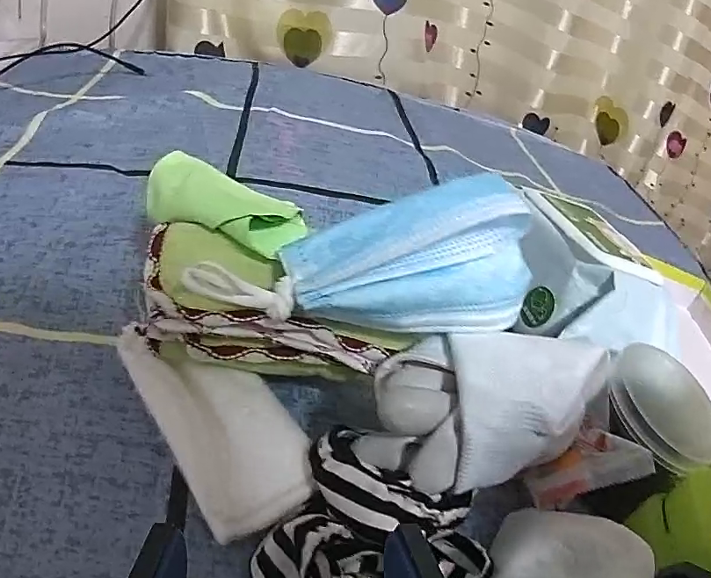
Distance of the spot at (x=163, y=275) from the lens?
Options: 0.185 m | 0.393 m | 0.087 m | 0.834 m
0.185 m
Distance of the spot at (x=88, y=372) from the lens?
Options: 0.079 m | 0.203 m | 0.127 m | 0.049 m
0.203 m
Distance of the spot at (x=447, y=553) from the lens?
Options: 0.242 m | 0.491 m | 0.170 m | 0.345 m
0.170 m
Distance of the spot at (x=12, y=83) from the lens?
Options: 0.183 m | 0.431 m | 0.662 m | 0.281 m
0.431 m
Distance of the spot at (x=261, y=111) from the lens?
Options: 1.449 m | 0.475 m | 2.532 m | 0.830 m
0.475 m
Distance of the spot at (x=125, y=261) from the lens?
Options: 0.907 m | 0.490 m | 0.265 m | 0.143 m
0.265 m
